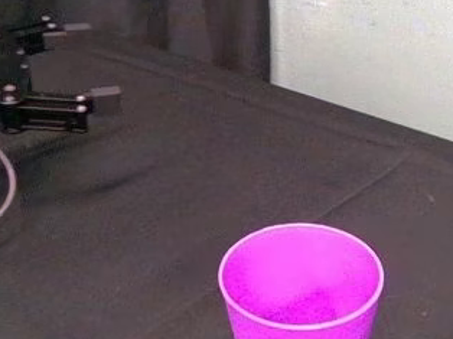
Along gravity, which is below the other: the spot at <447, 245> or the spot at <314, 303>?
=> the spot at <447, 245>
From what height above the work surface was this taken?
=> approx. 22.4 centimeters
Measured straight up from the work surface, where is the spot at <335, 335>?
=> approx. 7.6 centimeters
